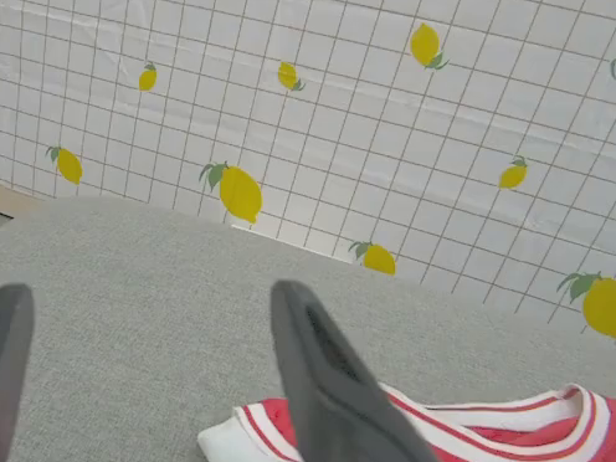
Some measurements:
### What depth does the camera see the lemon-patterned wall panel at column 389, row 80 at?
~38.1 inches

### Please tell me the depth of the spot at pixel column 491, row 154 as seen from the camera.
~39.0 inches

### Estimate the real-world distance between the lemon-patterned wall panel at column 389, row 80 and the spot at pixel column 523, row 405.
~25.9 inches

